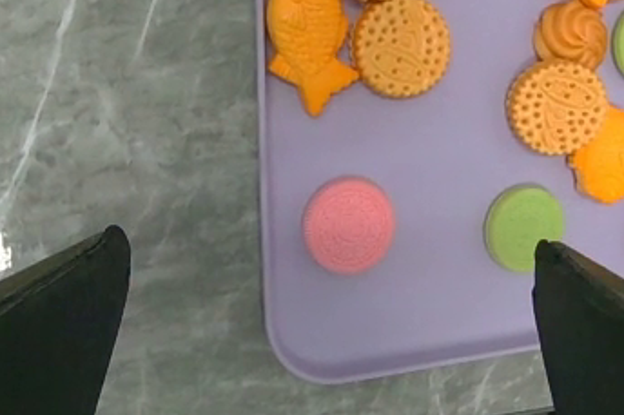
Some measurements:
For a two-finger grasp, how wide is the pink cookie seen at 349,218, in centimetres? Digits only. 4.4
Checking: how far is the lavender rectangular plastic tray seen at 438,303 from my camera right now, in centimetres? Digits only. 35.7
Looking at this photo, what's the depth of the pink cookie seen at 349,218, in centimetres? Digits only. 32.8
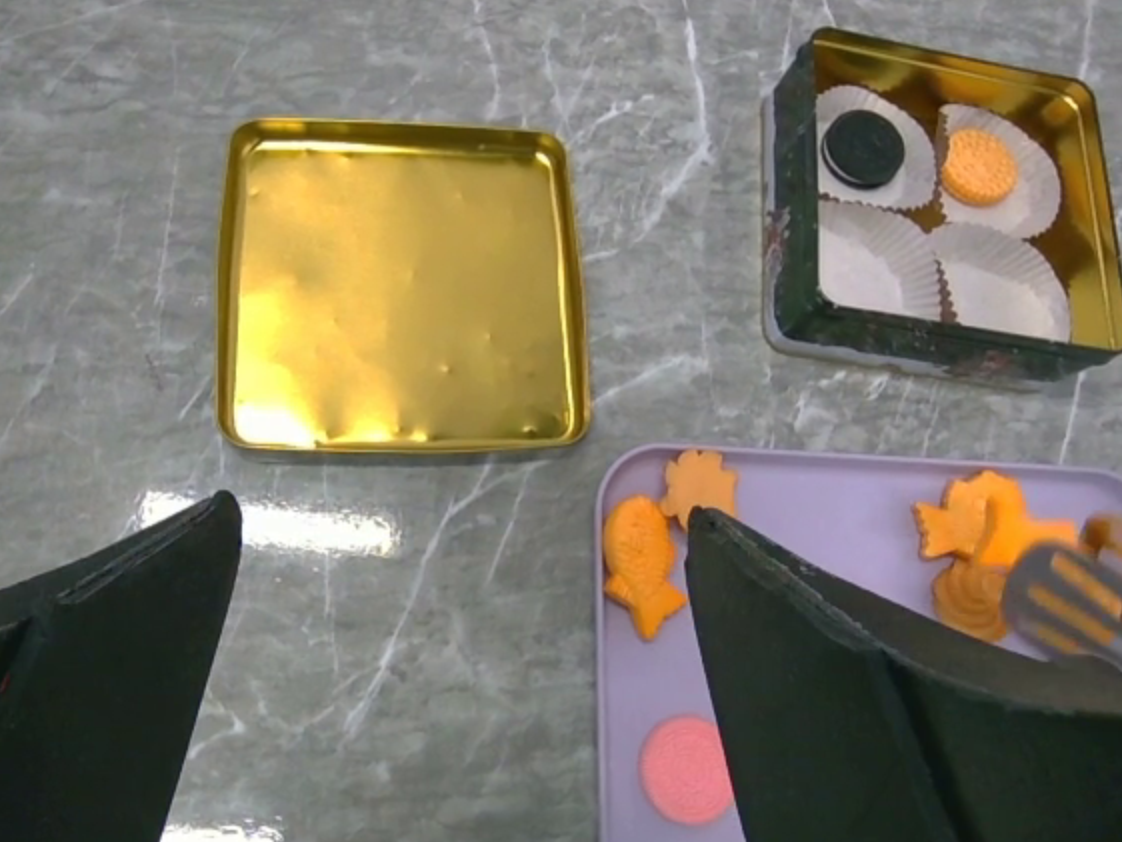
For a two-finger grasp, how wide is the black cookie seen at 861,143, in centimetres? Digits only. 4.5
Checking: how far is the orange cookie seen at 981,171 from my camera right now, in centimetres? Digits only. 44.9
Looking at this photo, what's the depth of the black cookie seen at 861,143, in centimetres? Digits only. 44.2
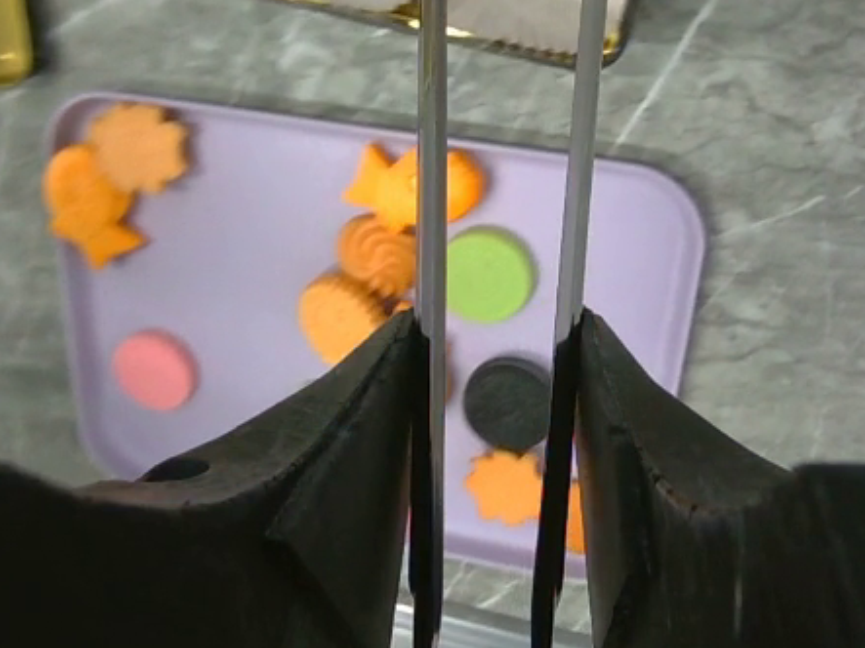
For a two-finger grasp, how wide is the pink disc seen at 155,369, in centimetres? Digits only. 4.3
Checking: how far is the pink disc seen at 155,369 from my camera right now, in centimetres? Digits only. 39.7
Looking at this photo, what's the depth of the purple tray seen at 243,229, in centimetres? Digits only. 36.6
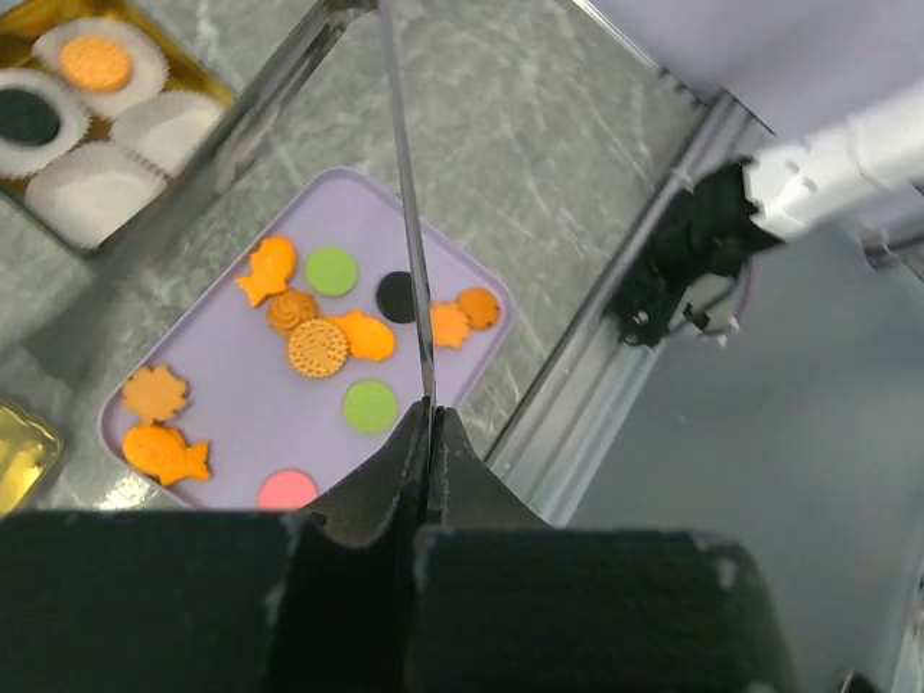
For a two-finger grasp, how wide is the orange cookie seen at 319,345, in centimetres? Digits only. 4.7
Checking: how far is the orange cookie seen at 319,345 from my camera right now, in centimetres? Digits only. 45.0
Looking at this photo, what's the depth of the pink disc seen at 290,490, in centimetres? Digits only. 42.8
